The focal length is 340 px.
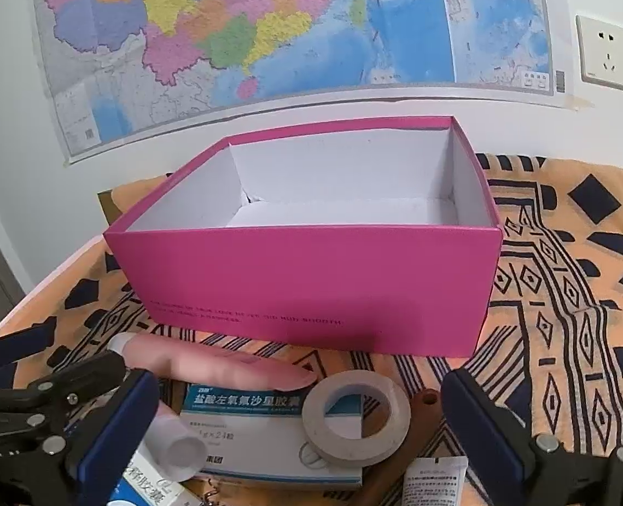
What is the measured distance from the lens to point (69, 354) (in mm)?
272

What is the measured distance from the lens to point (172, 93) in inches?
18.04

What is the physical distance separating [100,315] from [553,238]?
0.52m

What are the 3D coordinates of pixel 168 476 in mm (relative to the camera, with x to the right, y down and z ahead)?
(-75, 117, 138)

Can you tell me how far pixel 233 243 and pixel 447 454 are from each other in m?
0.18

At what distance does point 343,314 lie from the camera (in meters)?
0.22

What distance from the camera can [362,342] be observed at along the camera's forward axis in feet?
0.75

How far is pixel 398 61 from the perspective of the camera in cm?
35.2

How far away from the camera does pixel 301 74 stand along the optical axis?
39.7cm

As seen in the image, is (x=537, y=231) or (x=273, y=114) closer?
(x=537, y=231)

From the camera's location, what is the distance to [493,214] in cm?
16.7

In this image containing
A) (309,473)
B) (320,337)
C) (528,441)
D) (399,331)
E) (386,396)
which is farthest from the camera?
(320,337)

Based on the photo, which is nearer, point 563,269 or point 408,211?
point 563,269

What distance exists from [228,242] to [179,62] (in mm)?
392

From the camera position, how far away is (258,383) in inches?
7.43

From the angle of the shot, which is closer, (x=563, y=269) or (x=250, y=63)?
(x=563, y=269)

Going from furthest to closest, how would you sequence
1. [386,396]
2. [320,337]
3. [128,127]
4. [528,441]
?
[128,127] > [320,337] > [386,396] > [528,441]

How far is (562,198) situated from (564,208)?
12 millimetres

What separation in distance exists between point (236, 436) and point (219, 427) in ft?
0.04

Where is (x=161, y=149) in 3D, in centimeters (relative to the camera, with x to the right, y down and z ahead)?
(-25.5, -18.3, 52.2)

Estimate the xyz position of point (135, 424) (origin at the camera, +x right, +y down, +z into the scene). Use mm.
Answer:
(-50, 48, 77)

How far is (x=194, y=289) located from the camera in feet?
0.80

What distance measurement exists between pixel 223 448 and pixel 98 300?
0.932 ft
